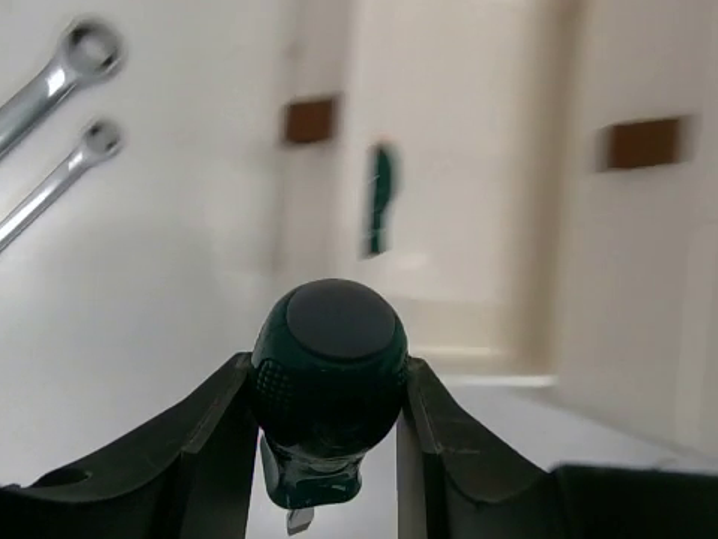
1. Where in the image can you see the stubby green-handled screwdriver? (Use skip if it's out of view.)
(328, 352)
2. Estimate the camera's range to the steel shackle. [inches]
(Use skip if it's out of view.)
skip
